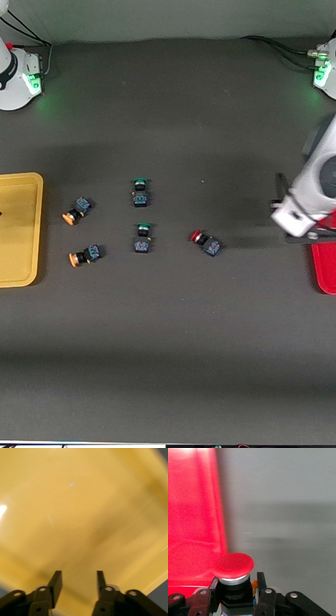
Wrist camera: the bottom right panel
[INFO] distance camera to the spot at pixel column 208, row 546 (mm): 267
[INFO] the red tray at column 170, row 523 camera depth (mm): 254
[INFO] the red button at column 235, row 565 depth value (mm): 122
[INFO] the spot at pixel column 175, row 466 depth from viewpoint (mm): 218
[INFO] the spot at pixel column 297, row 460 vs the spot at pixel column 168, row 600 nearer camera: spot at pixel column 168, row 600
